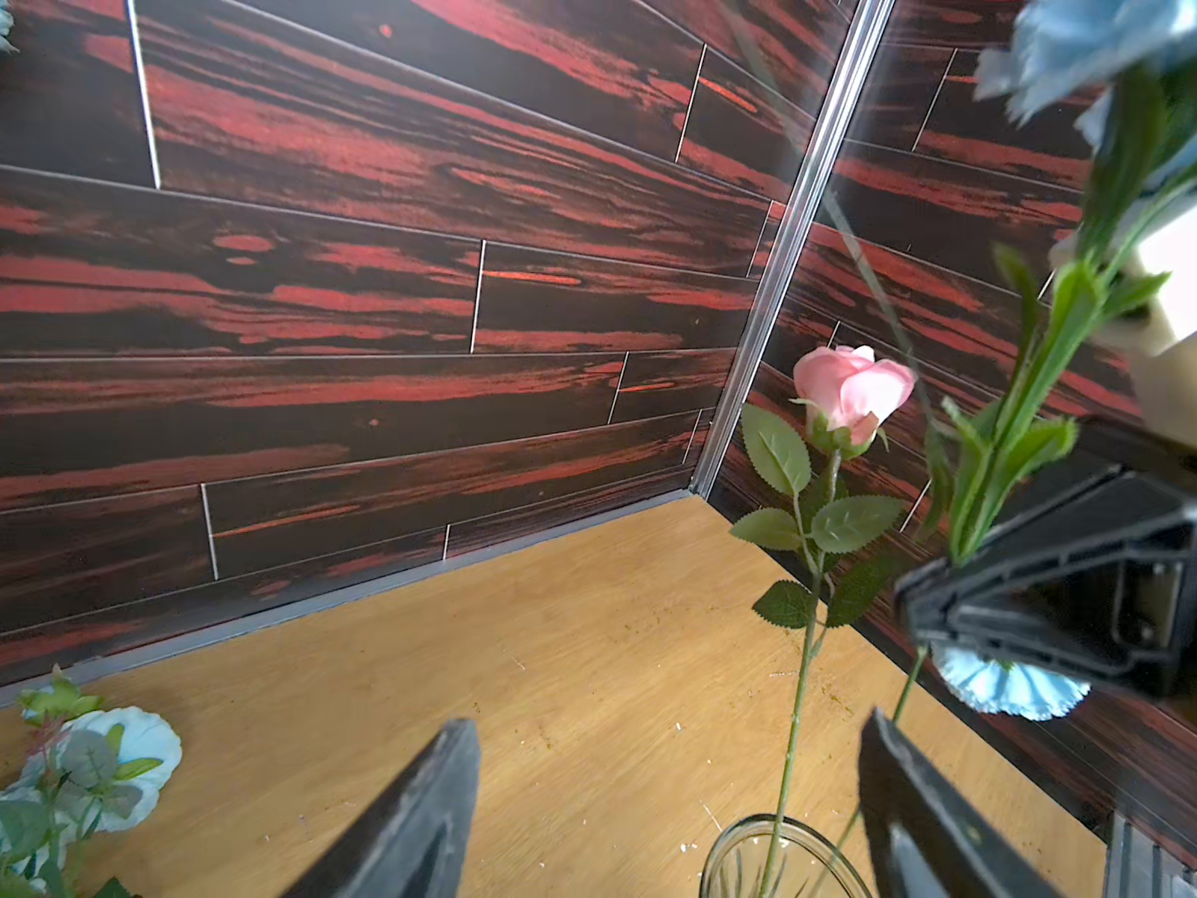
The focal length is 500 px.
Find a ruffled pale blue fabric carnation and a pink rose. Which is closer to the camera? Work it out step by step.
Ruffled pale blue fabric carnation: pixel (1035, 694), depth ≈ 16.4 cm
Pink rose: pixel (856, 391), depth ≈ 27.1 cm
Depths: 16.4 < 27.1
Closer: ruffled pale blue fabric carnation
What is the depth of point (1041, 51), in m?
0.104
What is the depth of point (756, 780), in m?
0.523
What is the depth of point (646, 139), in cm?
55.2
